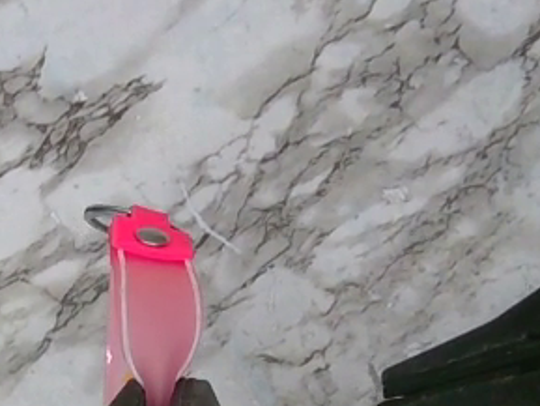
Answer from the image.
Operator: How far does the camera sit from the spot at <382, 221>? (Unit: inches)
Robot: 12.6
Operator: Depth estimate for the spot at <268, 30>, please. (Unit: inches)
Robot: 13.9
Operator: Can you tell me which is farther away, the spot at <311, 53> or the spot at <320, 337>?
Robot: spot at <311, 53>
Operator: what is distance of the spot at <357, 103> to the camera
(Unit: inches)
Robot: 13.4
